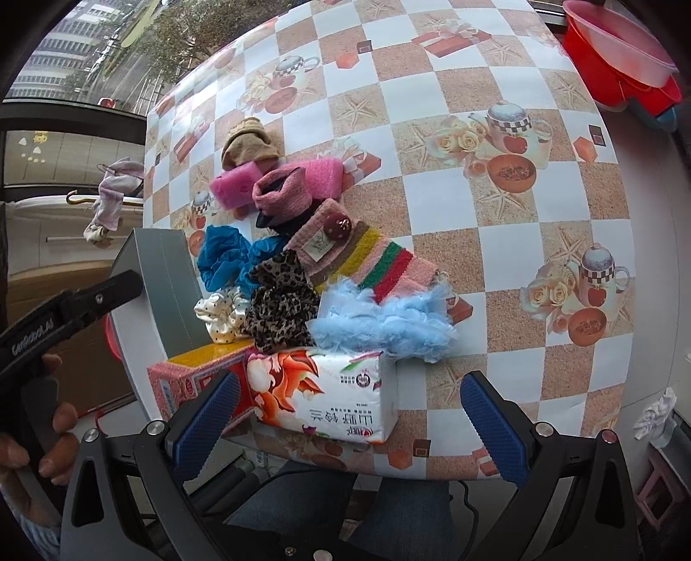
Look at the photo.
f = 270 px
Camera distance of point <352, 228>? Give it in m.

0.28 metres.

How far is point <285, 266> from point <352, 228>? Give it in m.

0.08 metres.

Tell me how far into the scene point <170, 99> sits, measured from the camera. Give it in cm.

48 centimetres.

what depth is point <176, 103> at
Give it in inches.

18 inches.

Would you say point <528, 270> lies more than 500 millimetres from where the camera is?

No.

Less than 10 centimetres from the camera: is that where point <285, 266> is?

No.

